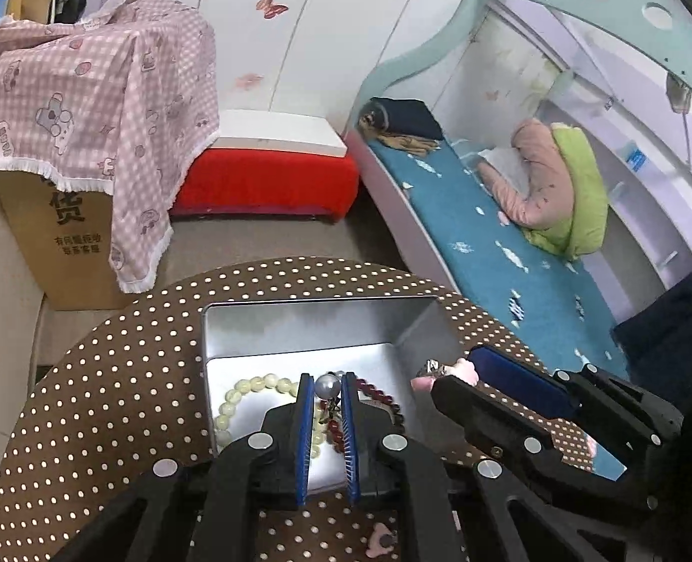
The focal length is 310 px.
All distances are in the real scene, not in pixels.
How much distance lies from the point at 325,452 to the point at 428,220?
0.90 m

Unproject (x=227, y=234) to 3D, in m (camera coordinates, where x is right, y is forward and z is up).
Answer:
(-0.482, 1.192, 0.197)

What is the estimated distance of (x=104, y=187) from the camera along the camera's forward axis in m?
0.44

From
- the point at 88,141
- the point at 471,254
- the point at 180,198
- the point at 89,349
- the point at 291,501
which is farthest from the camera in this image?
the point at 180,198

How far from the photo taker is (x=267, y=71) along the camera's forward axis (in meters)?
1.06

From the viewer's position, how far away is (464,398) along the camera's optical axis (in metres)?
0.11

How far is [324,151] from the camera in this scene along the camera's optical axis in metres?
1.15

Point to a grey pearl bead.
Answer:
(328, 385)

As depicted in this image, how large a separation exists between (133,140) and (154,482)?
1.881 feet

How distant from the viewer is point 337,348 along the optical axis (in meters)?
0.22

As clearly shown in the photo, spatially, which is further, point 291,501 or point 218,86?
point 218,86

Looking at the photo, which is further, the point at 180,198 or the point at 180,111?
the point at 180,198

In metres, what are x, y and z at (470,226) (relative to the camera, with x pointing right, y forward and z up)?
(0.453, 1.052, 0.204)

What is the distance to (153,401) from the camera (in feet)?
0.50

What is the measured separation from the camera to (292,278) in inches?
9.88

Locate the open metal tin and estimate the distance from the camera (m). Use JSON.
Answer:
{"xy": [277, 326], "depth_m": 0.168}

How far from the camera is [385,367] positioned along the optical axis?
0.745ft

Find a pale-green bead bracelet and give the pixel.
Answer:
(248, 395)

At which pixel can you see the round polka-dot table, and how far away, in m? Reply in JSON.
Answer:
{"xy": [102, 369], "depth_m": 0.149}

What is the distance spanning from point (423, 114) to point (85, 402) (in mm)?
1462

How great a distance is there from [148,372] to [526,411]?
326 mm
